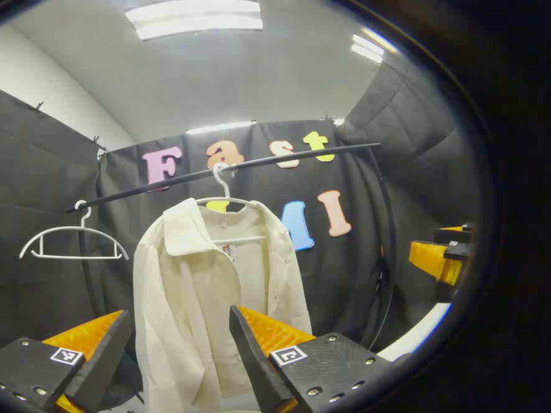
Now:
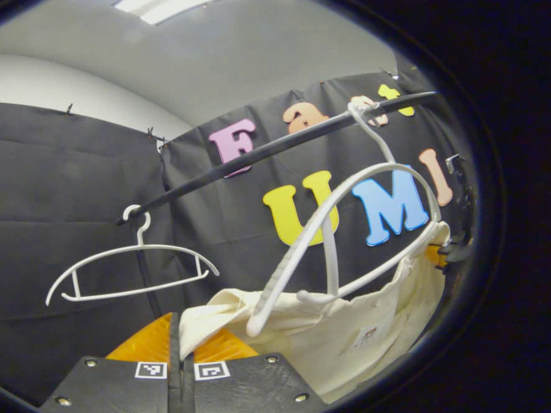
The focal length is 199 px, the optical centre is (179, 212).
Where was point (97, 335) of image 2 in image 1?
[30, 306]
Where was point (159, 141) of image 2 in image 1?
[100, 149]
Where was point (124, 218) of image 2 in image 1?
[75, 207]
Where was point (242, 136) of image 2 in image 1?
[169, 160]
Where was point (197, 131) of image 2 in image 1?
[135, 149]
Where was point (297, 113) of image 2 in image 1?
[219, 149]
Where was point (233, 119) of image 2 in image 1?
[166, 145]
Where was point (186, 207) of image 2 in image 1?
[111, 210]
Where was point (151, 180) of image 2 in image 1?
[86, 183]
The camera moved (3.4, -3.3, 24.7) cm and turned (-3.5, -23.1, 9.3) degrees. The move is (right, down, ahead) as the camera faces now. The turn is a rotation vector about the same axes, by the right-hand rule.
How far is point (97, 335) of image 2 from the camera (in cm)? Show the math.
Same point in image 1: (30, 306)
Lens distortion: too large to triangulate
Estimated depth ≈ 59.5 cm
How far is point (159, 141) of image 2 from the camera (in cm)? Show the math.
Same point in image 1: (100, 149)
Lens distortion: too large to triangulate
Estimated depth ≈ 148.9 cm
